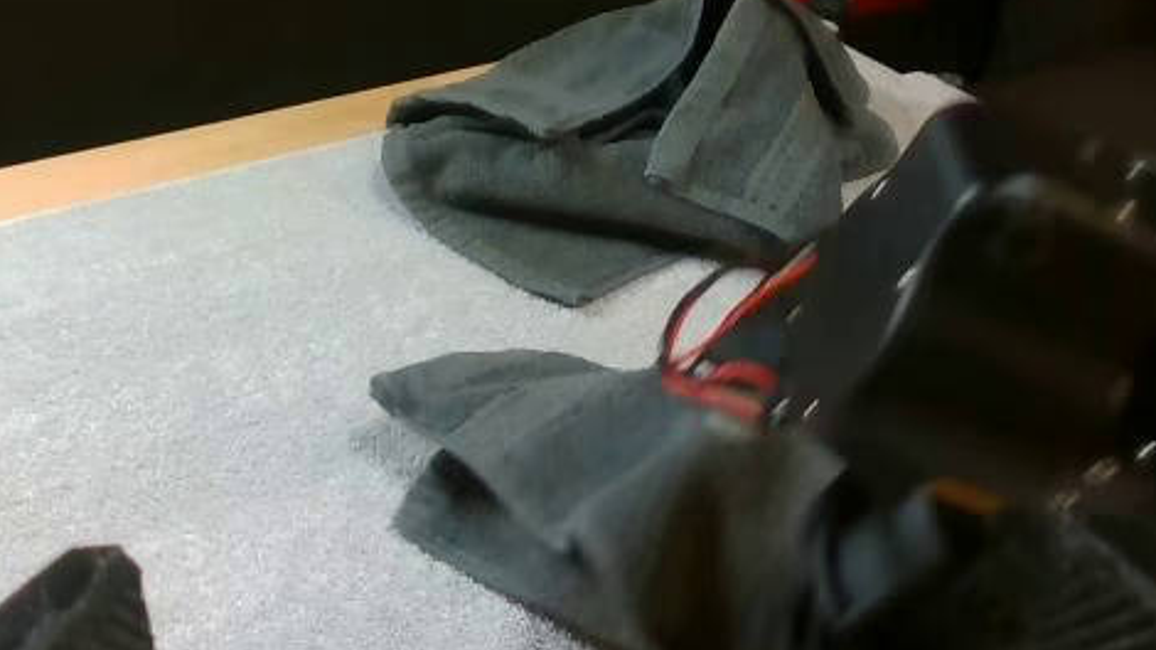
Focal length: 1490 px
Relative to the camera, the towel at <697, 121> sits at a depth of 69.1 centimetres.
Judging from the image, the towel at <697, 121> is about 23.4 centimetres long.
